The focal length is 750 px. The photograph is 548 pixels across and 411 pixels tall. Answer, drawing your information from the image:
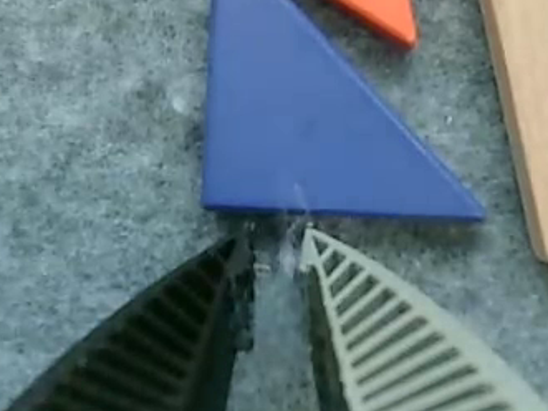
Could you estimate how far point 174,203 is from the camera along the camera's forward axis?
134 millimetres

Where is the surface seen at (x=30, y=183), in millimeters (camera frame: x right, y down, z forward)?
(-44, -4, 136)

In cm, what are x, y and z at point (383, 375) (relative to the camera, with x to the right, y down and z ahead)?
(1.3, 2.0, 9.1)

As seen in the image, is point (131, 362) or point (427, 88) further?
point (427, 88)

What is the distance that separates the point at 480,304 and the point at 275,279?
0.117 ft

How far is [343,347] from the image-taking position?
9.6 centimetres

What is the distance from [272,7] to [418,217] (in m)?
0.042

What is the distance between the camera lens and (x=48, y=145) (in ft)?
0.444

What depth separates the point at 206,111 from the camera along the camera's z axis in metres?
0.124

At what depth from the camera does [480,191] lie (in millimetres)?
129

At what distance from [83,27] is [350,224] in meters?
0.060

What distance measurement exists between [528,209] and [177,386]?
0.065 m

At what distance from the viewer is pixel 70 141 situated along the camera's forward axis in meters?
0.135

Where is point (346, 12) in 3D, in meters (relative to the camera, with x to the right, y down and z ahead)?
(0.013, -0.034, 0.130)

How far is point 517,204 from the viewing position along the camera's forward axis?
129mm

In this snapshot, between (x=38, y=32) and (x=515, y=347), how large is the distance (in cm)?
10.1

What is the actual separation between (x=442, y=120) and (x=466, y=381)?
5.5 centimetres

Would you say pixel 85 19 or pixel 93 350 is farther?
pixel 85 19

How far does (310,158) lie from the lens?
0.122 metres

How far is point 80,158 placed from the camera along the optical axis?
0.135m
